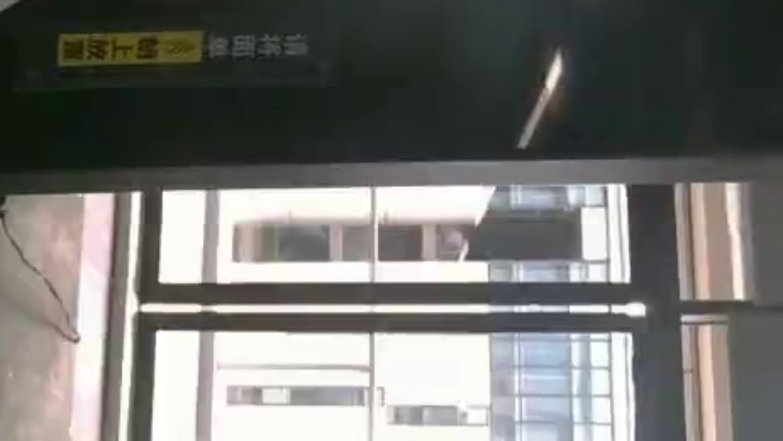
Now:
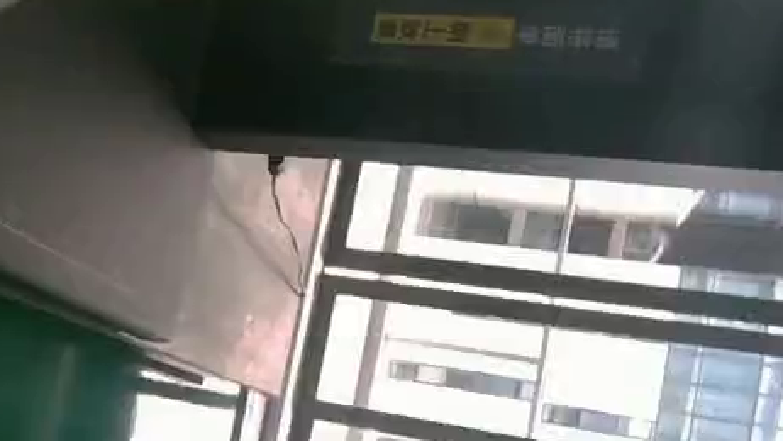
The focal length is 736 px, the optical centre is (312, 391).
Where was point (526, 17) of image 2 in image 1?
[214, 29]
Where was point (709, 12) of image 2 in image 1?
[386, 13]
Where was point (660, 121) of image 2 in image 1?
[358, 122]
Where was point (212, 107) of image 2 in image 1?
out of view
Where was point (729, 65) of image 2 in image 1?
[413, 62]
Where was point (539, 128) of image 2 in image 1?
[244, 140]
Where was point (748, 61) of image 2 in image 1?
[430, 58]
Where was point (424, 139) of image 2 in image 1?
[131, 164]
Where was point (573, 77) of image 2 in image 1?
[269, 86]
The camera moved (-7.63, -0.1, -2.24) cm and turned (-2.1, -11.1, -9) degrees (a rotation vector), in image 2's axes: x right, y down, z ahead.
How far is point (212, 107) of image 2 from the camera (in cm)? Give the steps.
Same point in image 1: out of view, so can't triangulate
Depth ~ 53.7 cm
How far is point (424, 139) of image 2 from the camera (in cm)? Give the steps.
Same point in image 1: (131, 164)
Lens distortion: small
Corrected for the turn = (131, 164) rotated by (2.1, 11.1, 9) degrees = (314, 126)
Shift in x = 314 - 424 = -110 px
Pixels from centre = 314 - 312 = 2 px
Depth = (focal length * move right - pixels from centre * move ahead) / shift = (736 * (-7.63) - 2 * (-2.24)) / (-110) = (-5615.68 - (-4.48)) / (-110) = -5611.2 / (-110) = 51.0 cm
